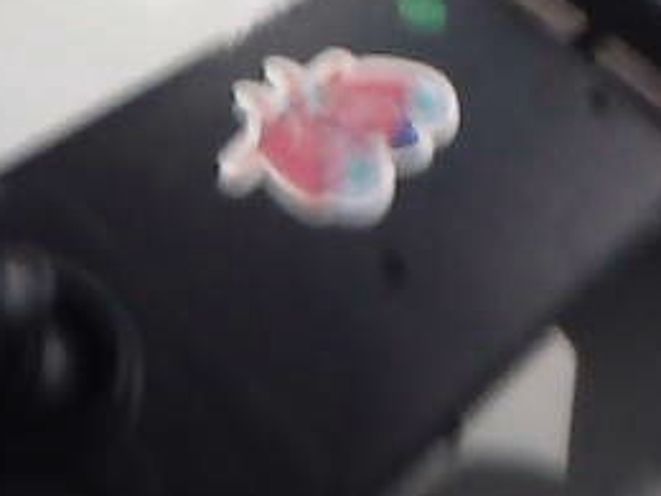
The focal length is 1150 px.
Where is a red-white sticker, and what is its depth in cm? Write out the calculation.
Location: (344, 128)
Endpoints: (236, 113), (432, 157)
Span in pixels = √((432 − 236)² + (157 − 113)²) = 201 px
Real span ≈ 3.7 cm
Depth = focal length × real span / span in pixels = 1150 × 3.7 / 201 = 21.2 cm
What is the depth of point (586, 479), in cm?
22.1
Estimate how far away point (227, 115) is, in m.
0.20
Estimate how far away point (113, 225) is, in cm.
18.1
